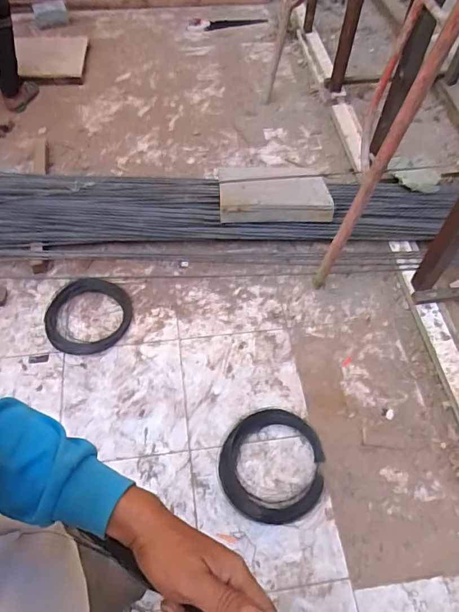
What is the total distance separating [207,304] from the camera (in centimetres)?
169.2

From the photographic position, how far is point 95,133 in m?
2.242

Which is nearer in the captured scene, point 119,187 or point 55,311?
point 55,311

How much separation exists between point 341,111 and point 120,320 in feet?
5.522

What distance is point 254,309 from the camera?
1.689 meters

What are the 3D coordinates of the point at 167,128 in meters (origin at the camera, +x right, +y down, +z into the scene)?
(-0.334, -0.951, 2.420)

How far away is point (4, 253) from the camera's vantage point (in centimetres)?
175.7

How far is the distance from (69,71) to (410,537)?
8.940 feet

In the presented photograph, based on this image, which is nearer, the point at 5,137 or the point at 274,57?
the point at 5,137

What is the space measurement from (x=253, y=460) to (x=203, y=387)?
29.1cm

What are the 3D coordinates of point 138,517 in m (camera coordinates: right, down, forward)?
(-0.075, 0.175, 0.374)

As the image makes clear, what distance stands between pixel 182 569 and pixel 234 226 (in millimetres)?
1559

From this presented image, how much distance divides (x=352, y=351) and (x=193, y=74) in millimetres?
1885

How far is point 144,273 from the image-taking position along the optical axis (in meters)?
1.758

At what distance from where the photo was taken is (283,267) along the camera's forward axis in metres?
1.766

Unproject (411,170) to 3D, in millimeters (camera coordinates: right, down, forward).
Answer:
(835, -622, 2071)

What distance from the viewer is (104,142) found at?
2.206 meters

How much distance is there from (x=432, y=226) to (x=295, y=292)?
63.4 cm

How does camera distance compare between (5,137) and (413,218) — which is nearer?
(413,218)

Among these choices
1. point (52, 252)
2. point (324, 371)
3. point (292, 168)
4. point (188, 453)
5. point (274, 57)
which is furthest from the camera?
point (274, 57)

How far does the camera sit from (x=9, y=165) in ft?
6.735

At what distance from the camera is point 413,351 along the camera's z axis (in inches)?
64.66

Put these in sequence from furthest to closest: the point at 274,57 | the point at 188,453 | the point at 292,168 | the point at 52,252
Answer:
the point at 274,57 → the point at 292,168 → the point at 52,252 → the point at 188,453
